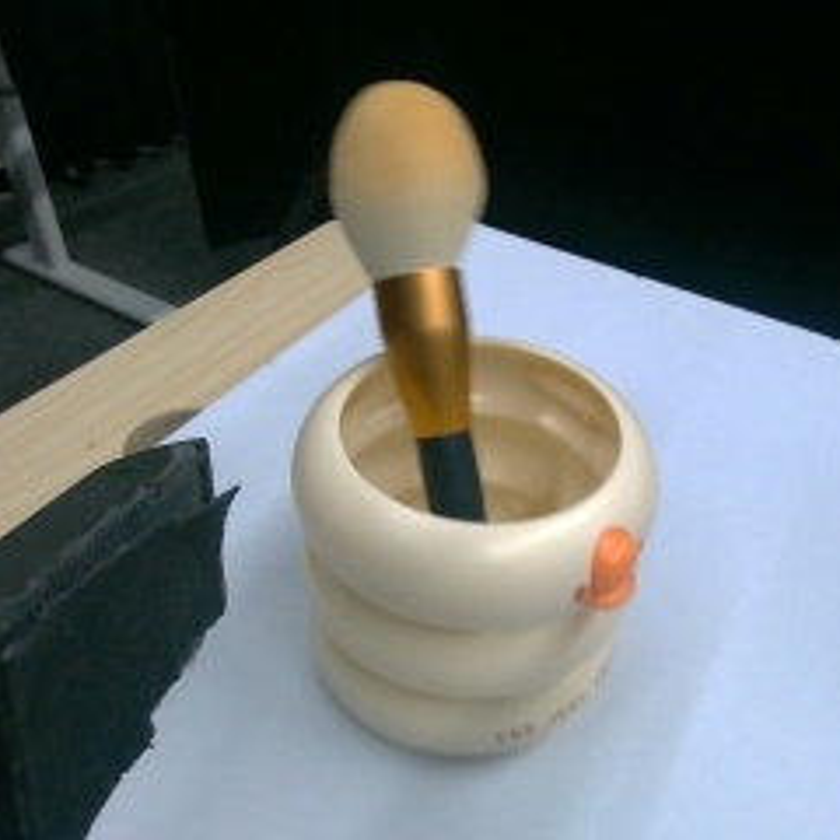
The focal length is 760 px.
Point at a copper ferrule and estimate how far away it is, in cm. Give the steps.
Position in the image: (418, 299)
Opposite edges: (416, 275), (439, 434)
Apparent span = √((439 − 416)² + (434 − 275)²) = 161 px
Actual span ≈ 4.3 cm
Distance from the camera = focal length × actual span / apparent span = 760 × 4.3 / 161 = 20.3 cm
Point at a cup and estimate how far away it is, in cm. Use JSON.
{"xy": [467, 607], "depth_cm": 18.5}
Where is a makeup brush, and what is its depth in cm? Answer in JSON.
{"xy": [407, 187], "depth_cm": 19.7}
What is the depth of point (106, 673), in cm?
6.3
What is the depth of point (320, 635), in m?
0.236
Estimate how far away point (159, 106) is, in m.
2.180
